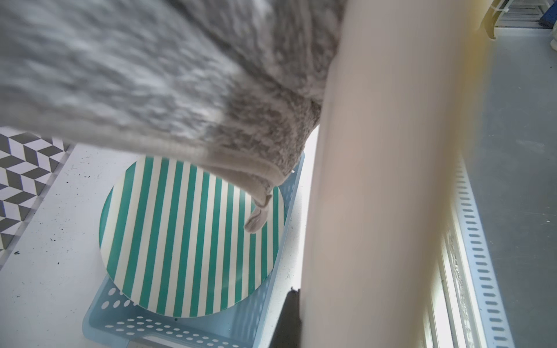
In three-dimensional space, how far apart are the green-striped plate at [186, 241] and the blue basket at [120, 325]? Measure in cm.
12.0
Please determine how far apart the surface at [87, 293] and the surface at [213, 307] are. Measure in cm.
23.3
Of the two, the surface at [87, 293] and the blue basket at [120, 325], which is closest to the camera?
blue basket at [120, 325]
Looking at this photo, what's the depth of the green-striped plate at [186, 241]? Measure in cm.
29.2
Give me the depth of the surface at [510, 78]. Measure in cm.
45.6
